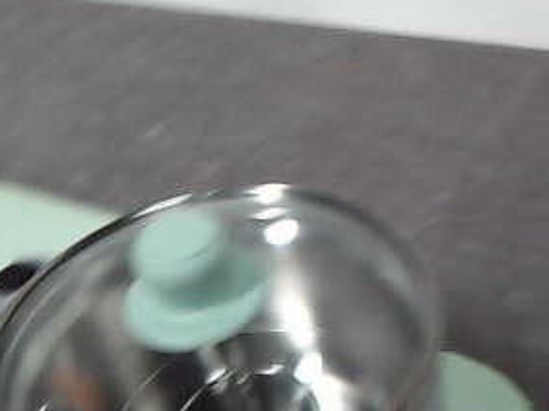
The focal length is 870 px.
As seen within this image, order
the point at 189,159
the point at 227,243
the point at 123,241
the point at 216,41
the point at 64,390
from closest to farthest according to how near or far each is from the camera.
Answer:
1. the point at 227,243
2. the point at 64,390
3. the point at 123,241
4. the point at 189,159
5. the point at 216,41

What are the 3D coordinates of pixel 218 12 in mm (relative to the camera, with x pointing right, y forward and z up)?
(-55, 890, 191)

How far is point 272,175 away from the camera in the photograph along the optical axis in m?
0.640

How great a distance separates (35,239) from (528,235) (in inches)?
11.34

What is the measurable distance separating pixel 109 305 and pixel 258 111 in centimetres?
38.8

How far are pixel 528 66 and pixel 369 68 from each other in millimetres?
132

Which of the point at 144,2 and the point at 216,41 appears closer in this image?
the point at 216,41

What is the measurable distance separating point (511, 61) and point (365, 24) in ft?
0.501

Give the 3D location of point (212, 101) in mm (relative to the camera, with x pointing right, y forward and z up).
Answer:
(-51, 744, 86)

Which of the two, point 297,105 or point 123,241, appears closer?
point 123,241

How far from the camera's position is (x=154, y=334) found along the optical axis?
0.285 m

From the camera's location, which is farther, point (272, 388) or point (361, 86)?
point (361, 86)

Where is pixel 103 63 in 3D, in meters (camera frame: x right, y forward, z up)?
(-0.157, 0.840, 0.132)

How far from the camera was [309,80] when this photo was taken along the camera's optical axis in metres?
0.745

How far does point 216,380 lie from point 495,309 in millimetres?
208

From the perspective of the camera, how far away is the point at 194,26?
875 mm

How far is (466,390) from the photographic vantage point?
37.1cm

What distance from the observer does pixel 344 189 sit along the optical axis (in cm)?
60.9

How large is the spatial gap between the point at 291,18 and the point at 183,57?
11.2cm

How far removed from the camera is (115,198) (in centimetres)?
65.0

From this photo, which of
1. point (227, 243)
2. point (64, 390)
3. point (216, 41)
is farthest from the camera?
point (216, 41)

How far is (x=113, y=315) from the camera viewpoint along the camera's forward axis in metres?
0.349

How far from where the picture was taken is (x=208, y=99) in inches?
29.45
